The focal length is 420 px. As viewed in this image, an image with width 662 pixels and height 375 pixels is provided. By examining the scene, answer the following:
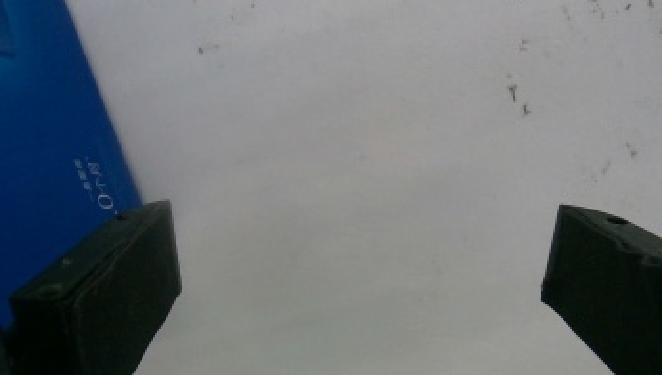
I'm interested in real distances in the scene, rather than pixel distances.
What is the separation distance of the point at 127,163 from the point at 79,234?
2.30 inches

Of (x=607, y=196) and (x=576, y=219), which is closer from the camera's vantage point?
(x=576, y=219)

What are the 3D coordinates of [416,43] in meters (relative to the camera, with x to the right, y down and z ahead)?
(0.038, -0.065, 0.189)

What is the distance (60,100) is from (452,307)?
20.0 centimetres

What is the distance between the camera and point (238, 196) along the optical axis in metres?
0.204

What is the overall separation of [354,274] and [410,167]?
5.9 centimetres

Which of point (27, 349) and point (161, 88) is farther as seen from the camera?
point (161, 88)

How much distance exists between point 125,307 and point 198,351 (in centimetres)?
16.2

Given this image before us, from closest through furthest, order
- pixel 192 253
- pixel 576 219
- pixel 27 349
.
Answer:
pixel 27 349 → pixel 576 219 → pixel 192 253

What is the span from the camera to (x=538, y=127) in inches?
7.58

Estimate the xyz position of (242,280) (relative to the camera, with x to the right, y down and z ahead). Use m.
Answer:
(-0.046, 0.047, 0.210)

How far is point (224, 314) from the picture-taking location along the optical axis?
0.702 ft

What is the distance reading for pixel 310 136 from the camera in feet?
0.649

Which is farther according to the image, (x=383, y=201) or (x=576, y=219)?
(x=383, y=201)

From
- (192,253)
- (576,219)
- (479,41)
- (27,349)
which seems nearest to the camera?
(27,349)

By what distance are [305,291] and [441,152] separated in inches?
3.77

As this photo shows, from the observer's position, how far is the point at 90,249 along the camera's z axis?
0.244 feet

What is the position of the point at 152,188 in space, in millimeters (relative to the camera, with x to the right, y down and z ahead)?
(-90, 0, 205)

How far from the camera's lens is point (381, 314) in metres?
0.210

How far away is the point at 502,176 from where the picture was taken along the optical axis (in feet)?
0.645

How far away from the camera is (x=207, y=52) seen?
19.4cm

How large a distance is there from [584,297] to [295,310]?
0.491ft

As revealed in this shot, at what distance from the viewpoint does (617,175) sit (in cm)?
19.4
